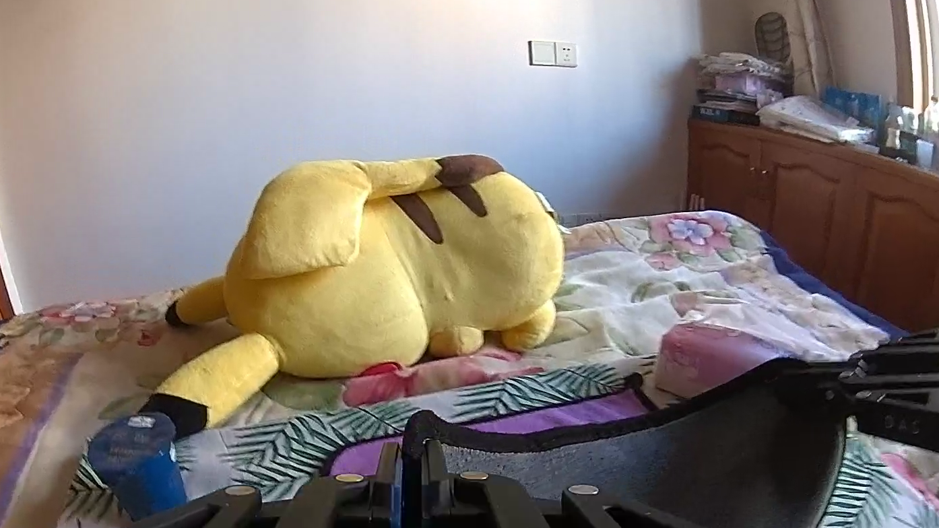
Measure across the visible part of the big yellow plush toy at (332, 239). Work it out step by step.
Physical size ≈ 22.6 cm
Opposite edges: (314, 162), (364, 370)
Size in the image = √((364 − 314)² + (370 − 162)²) = 214 px
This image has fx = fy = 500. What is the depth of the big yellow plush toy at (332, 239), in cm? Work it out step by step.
Depth = focal length × physical size ÷ size in the image = 500 × 22.6 ÷ 214 = 52.8 cm
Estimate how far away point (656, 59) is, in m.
1.460
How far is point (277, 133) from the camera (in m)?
1.370
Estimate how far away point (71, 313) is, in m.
0.673
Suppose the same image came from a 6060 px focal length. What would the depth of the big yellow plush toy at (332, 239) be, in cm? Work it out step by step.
Depth = focal length × physical size ÷ size in the image = 6060 × 22.6 ÷ 214 = 640.0 cm
